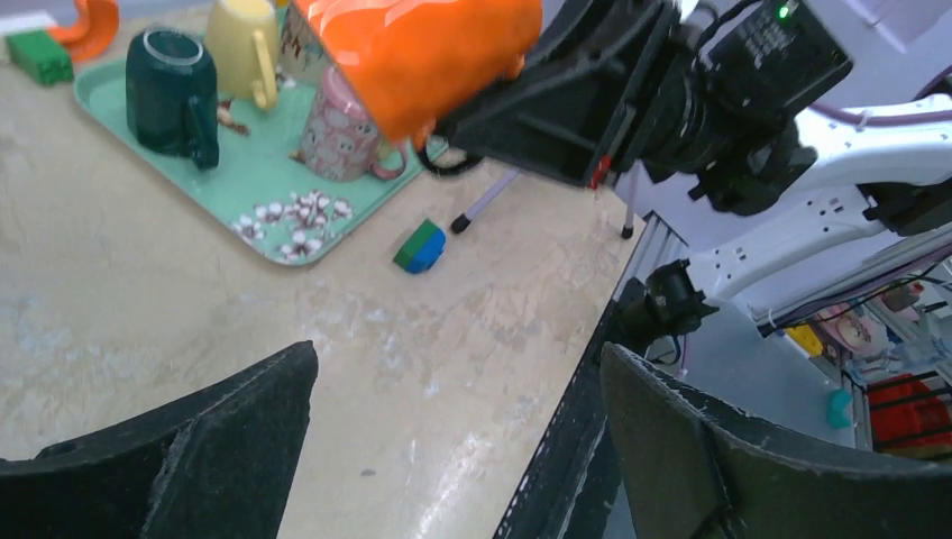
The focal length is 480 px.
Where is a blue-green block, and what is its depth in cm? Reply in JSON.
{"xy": [419, 248], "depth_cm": 57.4}
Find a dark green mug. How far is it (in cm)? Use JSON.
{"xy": [170, 96], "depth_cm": 45.0}
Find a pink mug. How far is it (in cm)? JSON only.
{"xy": [337, 135], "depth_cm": 53.4}
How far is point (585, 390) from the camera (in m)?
0.633
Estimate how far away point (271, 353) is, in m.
0.466
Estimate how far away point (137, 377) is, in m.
0.403
